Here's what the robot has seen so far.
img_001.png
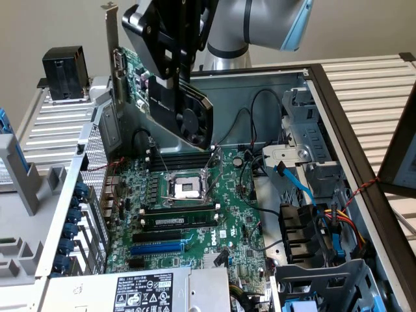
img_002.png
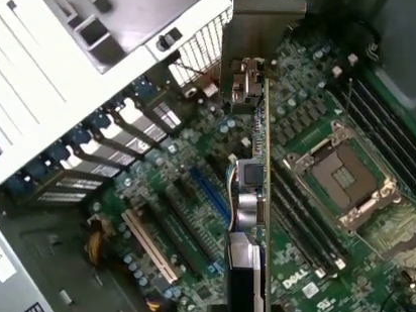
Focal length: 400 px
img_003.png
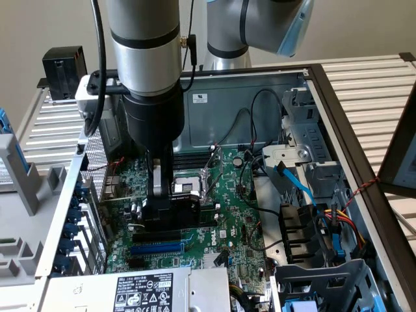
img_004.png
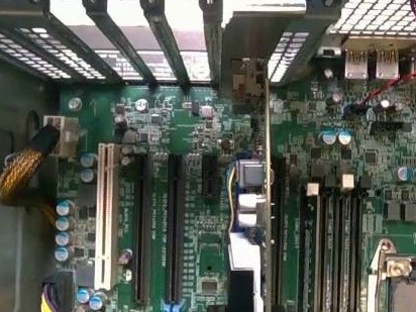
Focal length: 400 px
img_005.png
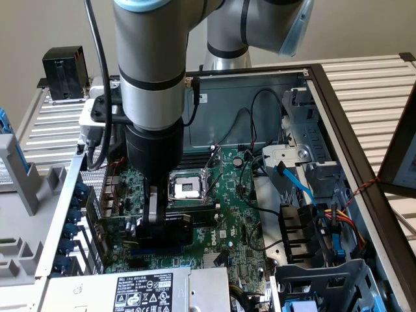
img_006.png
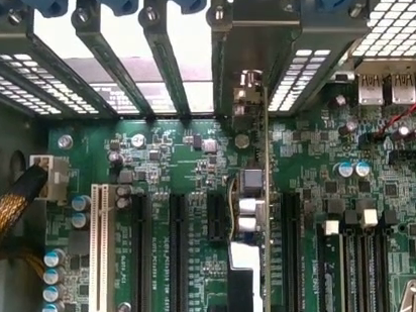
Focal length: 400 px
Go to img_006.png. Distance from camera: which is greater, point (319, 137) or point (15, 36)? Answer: Between point (15, 36) and point (319, 137), the one that lies farther from the camera is point (319, 137).
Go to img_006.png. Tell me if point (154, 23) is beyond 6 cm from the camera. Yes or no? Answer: Yes
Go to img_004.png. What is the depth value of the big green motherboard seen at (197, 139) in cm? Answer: From the lens, the big green motherboard seen at (197, 139) is about 24.7 cm away.
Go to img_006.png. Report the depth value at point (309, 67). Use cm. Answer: The depth of point (309, 67) is 15.1 cm.
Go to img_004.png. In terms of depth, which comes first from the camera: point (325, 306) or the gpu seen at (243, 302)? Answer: Comparing how far point (325, 306) and the gpu seen at (243, 302) are from the camera, the nearer is the gpu seen at (243, 302).
